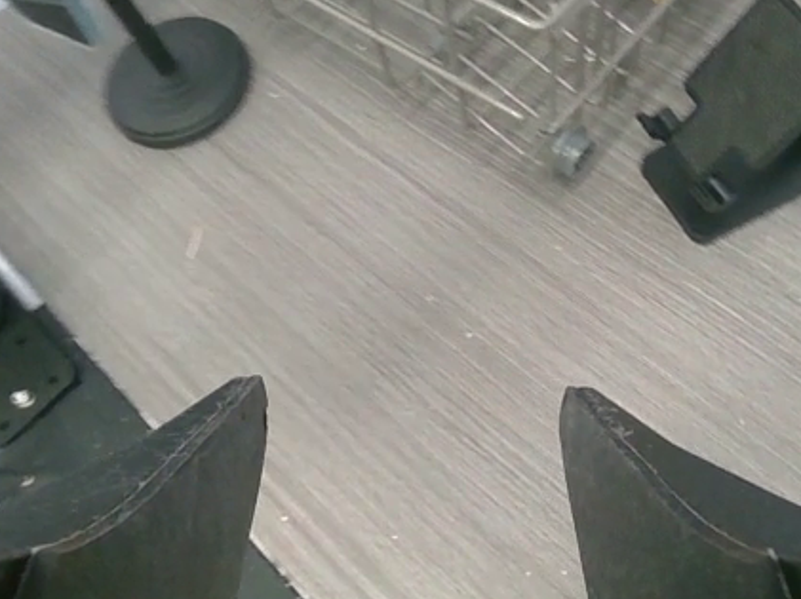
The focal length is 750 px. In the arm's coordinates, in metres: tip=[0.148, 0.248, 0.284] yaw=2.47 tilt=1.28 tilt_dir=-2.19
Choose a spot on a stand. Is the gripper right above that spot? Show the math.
Stand: at (765, 135)
Where the gripper would land: (505, 545)
Error right in the picture ≈ 0.145 m
Error up in the picture ≈ 0.189 m
Picture right, in the arm's axes = (cos(yaw), sin(yaw)) = (cos(2.47), sin(2.47)) = (-0.783, 0.622)
Picture up, in the arm's axes = (-sin(yaw), cos(yaw)) = (-0.622, -0.783)
Move = error right · picture right + error up · picture up = 0.145 · (-0.783, 0.622) + 0.189 · (-0.622, -0.783) = (-0.231, -0.058) m
New position = tip + move = (0.148, 0.248) + (-0.231, -0.058) = (-0.083, 0.190) m
Length of the move = √((-0.231)² + (-0.058)²) = 0.238 m
Lined up (within 0.02 m)? 0.238 ≥ 0.02, so no
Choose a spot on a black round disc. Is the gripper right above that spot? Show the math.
Black round disc: at (177, 111)
Where the gripper would land: (505, 545)
Error right in the picture ≈ -0.218 m
Error up in the picture ≈ 0.295 m
Picture right, in the arm's axes = (cos(yaw), sin(yaw)) = (cos(2.47), sin(2.47)) = (-0.783, 0.622)
Picture up, in the arm's axes = (-sin(yaw), cos(yaw)) = (-0.622, -0.783)
Move = error right · picture right + error up · picture up = -0.218 · (-0.783, 0.622) + 0.295 · (-0.622, -0.783) = (-0.013, -0.367) m
New position = tip + move = (0.148, 0.248) + (-0.013, -0.367) = (0.135, -0.119) m
Length of the move = √((-0.013)² + (-0.367)²) = 0.367 m
Lined up (within 0.02 m)? 0.367 ≥ 0.02, so no
